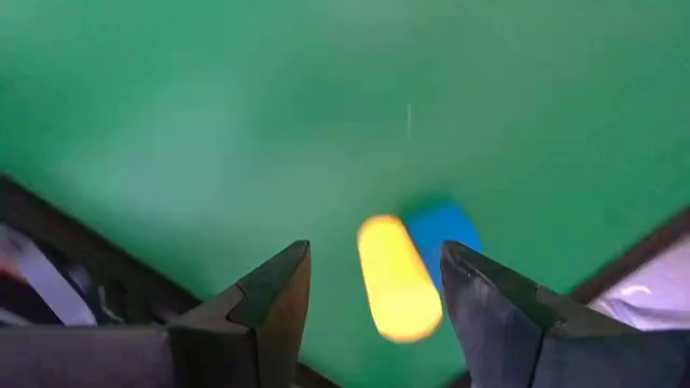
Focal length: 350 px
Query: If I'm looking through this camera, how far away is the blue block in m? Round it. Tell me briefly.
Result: 0.18 m from the camera.
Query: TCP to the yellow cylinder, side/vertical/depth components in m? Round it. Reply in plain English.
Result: 0.01 m right, 0.03 m down and 0.03 m forward to reach the yellow cylinder.
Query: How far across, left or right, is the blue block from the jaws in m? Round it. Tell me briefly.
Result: About 0.04 m right.
